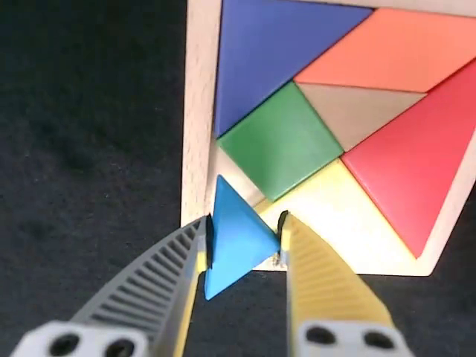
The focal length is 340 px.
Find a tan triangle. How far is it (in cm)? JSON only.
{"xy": [357, 111], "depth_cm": 12.6}
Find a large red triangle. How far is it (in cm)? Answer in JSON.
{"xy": [409, 164], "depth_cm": 13.8}
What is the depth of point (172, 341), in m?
0.084
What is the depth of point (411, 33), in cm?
11.4
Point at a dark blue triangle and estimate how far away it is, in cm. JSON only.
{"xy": [275, 44], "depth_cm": 11.3}
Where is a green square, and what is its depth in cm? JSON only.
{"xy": [279, 145], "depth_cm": 12.9}
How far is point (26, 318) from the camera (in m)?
0.177
